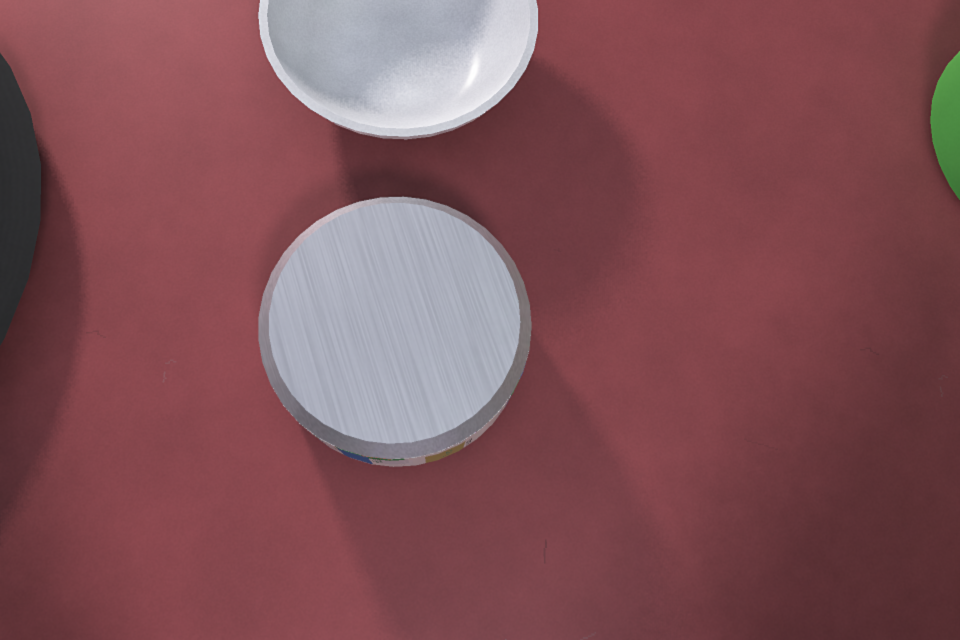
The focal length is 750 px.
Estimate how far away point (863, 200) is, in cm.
29.2
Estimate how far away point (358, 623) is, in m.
0.24
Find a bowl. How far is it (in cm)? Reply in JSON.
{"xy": [399, 59], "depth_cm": 29.3}
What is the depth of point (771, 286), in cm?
28.0
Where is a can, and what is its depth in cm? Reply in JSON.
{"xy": [395, 330], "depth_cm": 23.1}
